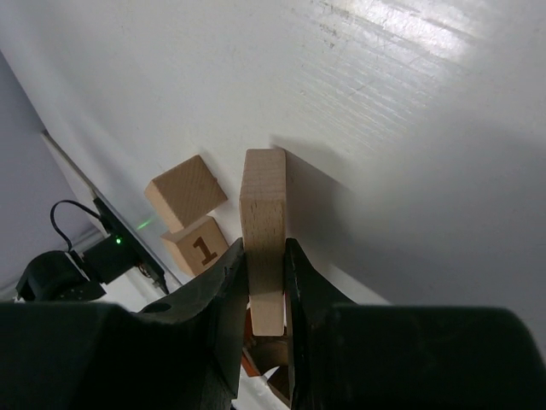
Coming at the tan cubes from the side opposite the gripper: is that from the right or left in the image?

Left

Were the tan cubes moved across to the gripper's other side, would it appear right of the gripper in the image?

Yes

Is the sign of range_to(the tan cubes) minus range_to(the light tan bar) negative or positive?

Positive

